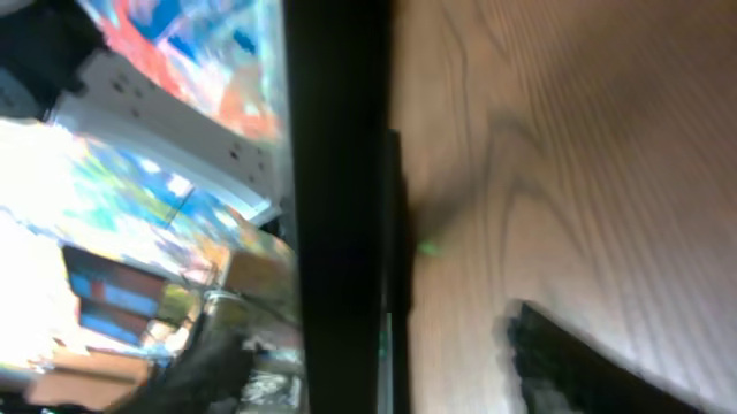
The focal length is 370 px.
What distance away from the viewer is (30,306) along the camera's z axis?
7.348 ft

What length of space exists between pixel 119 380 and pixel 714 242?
4272 millimetres

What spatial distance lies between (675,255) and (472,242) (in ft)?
0.548

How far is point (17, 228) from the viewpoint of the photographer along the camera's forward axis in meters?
1.583

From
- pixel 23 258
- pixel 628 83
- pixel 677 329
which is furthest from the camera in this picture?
pixel 23 258

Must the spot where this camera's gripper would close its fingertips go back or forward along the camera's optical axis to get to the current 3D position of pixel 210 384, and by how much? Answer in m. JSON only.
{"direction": "back", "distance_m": 0.017}

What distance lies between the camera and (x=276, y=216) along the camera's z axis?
378 mm

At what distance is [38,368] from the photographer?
3221 mm

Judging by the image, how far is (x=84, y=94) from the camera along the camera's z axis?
274mm

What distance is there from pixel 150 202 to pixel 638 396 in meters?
1.598

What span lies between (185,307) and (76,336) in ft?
4.698

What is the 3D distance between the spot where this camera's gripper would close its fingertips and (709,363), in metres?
0.197

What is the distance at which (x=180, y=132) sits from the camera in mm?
324

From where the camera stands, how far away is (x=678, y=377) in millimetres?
191

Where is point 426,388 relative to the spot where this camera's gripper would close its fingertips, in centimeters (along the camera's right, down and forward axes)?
(5.7, 13.5, 25.0)

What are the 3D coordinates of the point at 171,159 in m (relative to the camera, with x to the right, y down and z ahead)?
(-0.167, -0.040, 0.320)

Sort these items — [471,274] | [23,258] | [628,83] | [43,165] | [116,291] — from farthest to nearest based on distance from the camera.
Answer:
[23,258]
[116,291]
[43,165]
[471,274]
[628,83]

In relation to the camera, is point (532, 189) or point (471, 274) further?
point (471, 274)

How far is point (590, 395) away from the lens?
2.42 inches

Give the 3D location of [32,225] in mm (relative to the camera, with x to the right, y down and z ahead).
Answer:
(-1403, 88, 1562)

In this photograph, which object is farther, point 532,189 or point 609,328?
point 532,189

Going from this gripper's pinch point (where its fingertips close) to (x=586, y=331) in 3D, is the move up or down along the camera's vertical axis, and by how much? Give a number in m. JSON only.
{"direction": "down", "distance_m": 0.047}

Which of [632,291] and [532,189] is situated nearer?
[632,291]

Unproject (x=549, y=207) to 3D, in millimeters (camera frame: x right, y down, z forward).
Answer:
(148, 2, 298)

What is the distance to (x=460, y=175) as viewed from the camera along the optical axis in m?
0.417

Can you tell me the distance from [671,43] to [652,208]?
124 millimetres

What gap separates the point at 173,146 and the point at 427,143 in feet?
1.036
